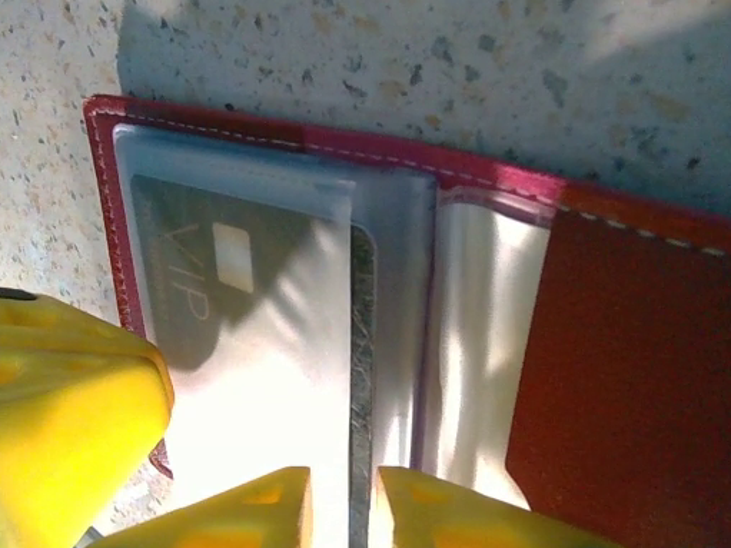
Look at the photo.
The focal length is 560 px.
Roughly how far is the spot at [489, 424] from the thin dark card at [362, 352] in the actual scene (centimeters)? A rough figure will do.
2 centimeters.
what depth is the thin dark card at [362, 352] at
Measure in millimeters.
83 millimeters.
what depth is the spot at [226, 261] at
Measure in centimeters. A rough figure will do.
10 centimeters.
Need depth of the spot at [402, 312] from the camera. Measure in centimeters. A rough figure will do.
8 centimeters.
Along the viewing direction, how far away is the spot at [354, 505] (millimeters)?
97 millimeters.
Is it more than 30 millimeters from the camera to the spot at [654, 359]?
Yes.
